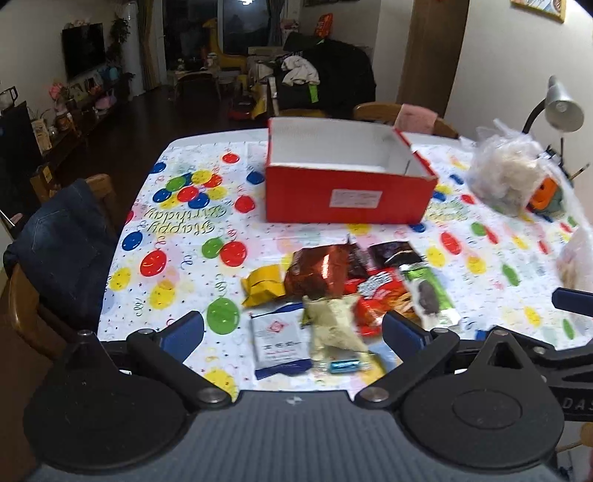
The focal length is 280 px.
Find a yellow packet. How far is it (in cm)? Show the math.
Pixel: (263, 284)
Edge pixels: (258, 267), (265, 304)
Size in the image = sqrt((265 - 258)^2 + (304 - 267)^2) = 38 px
Actual size ≈ 4.9 cm
Distance = focal length * actual size / size in the image = 280 * 4.9 / 38 = 36.1 cm
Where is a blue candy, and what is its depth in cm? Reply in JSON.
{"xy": [343, 365], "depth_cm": 28.7}
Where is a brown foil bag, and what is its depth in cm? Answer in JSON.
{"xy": [319, 271], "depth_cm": 32.1}
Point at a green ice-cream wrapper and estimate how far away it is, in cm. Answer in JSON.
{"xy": [430, 293], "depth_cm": 33.6}
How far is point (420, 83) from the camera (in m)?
2.032
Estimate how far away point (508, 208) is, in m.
0.541
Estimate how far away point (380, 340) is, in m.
0.320
